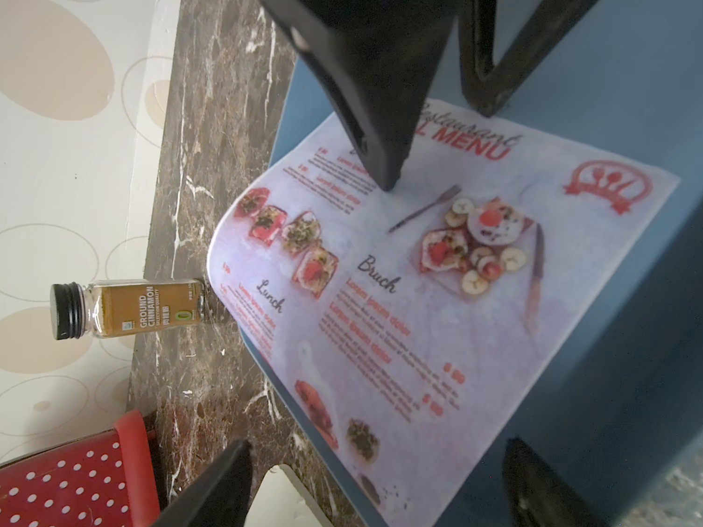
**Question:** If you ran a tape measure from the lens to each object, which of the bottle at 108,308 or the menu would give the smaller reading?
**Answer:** the menu

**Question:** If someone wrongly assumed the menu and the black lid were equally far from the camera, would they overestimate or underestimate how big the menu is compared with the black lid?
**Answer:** overestimate

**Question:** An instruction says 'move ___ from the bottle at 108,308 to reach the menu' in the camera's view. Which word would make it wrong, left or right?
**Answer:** left

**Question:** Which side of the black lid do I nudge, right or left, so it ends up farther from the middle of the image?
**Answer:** right

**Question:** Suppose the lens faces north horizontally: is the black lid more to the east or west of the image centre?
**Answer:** west

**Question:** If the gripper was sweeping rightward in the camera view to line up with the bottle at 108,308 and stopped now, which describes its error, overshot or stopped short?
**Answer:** overshot

